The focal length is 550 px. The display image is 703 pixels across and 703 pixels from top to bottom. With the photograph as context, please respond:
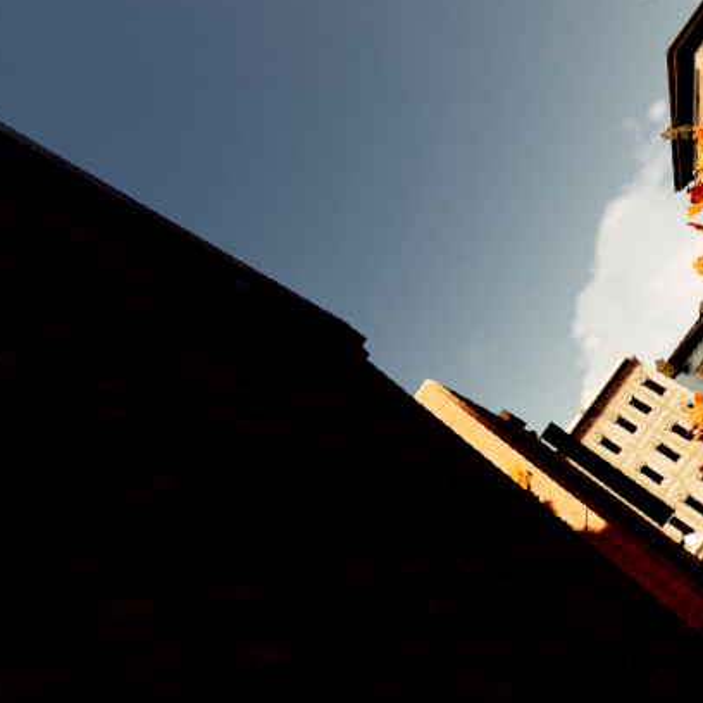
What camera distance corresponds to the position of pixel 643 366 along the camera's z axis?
36991 millimetres

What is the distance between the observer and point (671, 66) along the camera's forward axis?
22.5 metres

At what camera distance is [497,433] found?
50.5 ft

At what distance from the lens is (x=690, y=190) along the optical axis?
49.7 ft

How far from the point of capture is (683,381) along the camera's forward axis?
34.8 m

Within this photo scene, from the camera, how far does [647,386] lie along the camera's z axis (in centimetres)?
3657

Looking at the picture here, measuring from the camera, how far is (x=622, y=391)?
37.2 m

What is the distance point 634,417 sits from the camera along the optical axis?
119 feet

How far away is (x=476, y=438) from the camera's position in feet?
50.7
